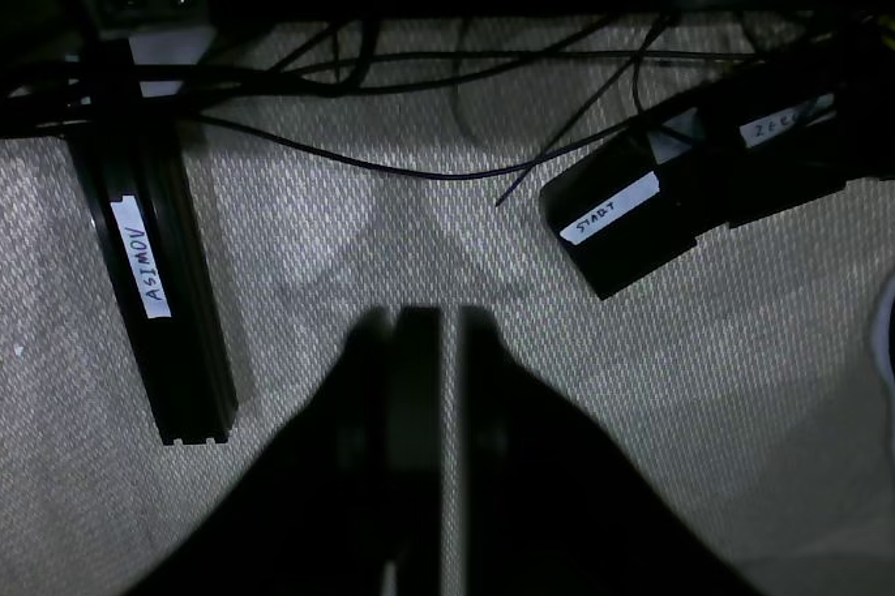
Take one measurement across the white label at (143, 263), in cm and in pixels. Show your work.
Real size: about 9.0 cm
Endpoints: (122, 197), (160, 318)
Size in pixels = sqrt((160 - 122)^2 + (318 - 197)^2) = 127 px
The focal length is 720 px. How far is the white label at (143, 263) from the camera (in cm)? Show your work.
Depth = focal length * real size / size in pixels = 720 * 9.0 / 127 = 51.0 cm
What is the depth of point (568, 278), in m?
0.604
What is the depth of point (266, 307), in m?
0.591
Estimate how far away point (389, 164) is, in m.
0.542
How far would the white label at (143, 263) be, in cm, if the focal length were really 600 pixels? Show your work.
Depth = focal length * real size / size in pixels = 600 * 9.0 / 127 = 42.5 cm
